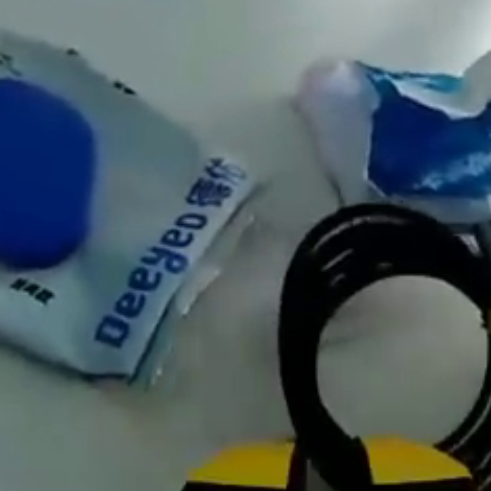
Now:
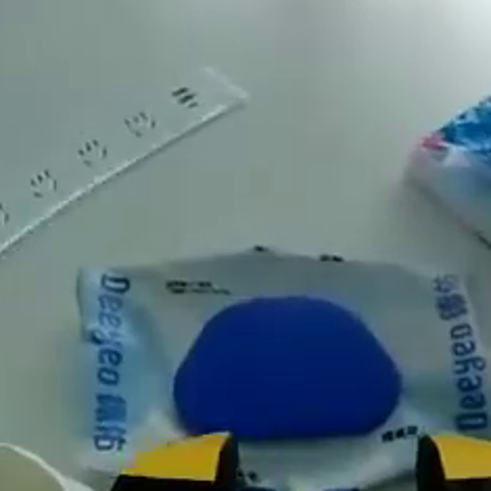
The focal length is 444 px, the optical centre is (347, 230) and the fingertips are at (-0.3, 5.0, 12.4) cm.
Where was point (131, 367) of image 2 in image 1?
out of view
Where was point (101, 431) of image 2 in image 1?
out of view
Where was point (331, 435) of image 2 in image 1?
out of view
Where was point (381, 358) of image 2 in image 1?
[81, 199]
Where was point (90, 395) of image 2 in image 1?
out of view
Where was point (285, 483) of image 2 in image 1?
out of view
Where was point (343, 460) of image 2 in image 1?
out of view
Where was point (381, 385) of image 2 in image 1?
[62, 227]
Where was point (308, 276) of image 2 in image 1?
[90, 92]
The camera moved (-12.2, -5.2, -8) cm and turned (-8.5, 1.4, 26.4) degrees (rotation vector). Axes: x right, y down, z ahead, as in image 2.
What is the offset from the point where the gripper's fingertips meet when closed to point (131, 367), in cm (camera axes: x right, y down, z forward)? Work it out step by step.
Same point in image 1: out of view, so can't triangulate
Depth by eye ≈ 19.5 cm
Right of the camera ≈ -10.7 cm
Down from the camera ≈ 6.8 cm
Offset = (right, down, depth) − fingertips = (-10.7, 6.8, 19.5) − (-0.3, 5.0, 12.4) = (-10.4, 1.8, 7.1) cm
If I closed now, would that point be between the fingertips? no
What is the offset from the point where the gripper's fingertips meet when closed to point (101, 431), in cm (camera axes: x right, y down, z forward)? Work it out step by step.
Same point in image 1: out of view, so can't triangulate
Depth by eye ≈ 18.0 cm
Right of the camera ≈ -12.2 cm
Down from the camera ≈ 10.0 cm
Offset = (right, down, depth) − fingertips = (-12.2, 10.0, 18.0) − (-0.3, 5.0, 12.4) = (-11.9, 5.0, 5.6) cm
If I closed now, would that point be between the fingertips? no
